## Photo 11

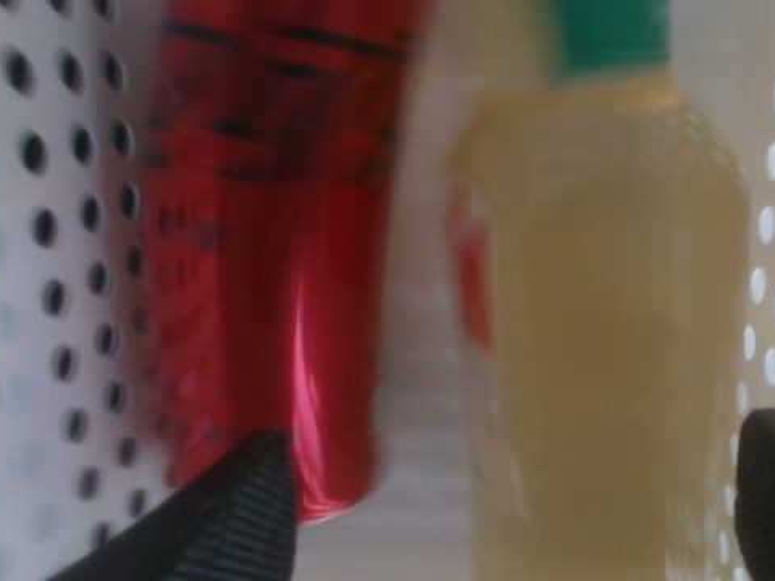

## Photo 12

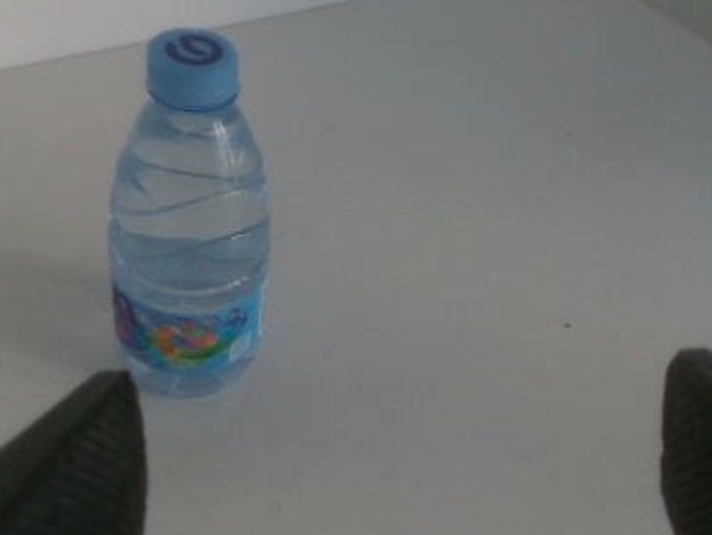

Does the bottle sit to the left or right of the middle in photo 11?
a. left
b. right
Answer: b
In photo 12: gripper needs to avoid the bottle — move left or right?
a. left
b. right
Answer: b
